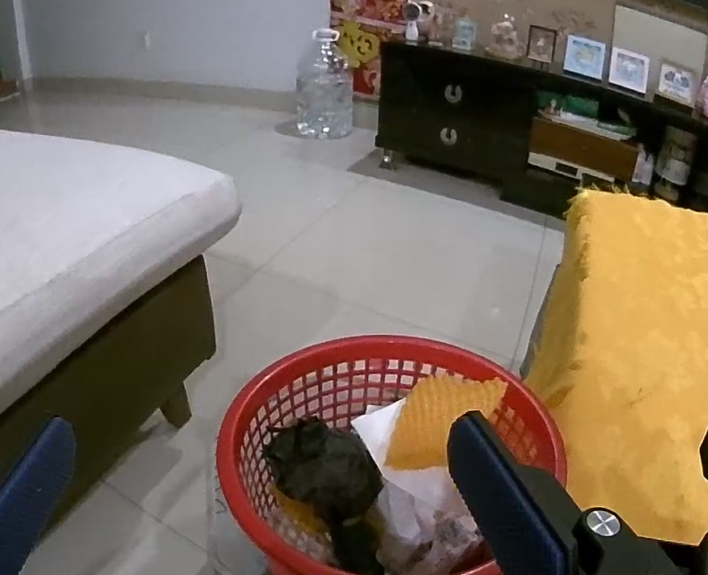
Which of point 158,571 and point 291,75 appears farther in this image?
point 291,75

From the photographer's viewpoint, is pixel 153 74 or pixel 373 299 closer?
pixel 373 299

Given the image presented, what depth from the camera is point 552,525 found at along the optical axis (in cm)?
7.5

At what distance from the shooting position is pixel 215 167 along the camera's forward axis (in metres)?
1.633

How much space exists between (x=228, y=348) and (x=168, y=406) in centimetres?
22.2

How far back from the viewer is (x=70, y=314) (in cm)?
37.5

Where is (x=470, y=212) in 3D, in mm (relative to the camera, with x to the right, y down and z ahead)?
(350, -219, 1451)

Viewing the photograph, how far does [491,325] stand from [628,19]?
1288mm

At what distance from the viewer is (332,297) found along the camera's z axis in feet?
3.499

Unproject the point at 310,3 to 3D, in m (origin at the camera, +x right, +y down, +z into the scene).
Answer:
(-0.139, -1.202, 1.878)

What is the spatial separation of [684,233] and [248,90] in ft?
6.846

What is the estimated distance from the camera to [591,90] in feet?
4.173

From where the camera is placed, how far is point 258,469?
31.7 centimetres

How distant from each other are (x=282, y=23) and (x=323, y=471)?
214.2cm

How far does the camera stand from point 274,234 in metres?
1.272

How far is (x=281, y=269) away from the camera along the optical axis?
113.9 centimetres

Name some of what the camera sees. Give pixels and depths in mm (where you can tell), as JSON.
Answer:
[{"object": "water jug", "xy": [324, 88]}, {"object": "black TV cabinet", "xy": [485, 115], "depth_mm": 1431}, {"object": "crumpled black bag", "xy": [324, 464], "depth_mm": 288}, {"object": "yellow foam net", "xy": [429, 420]}]

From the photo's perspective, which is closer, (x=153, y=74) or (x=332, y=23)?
(x=332, y=23)
